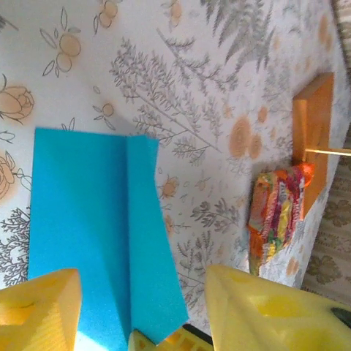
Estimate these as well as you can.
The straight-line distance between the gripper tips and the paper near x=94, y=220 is 96 mm.
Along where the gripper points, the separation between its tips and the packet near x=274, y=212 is 223 mm.
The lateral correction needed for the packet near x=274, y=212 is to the right.
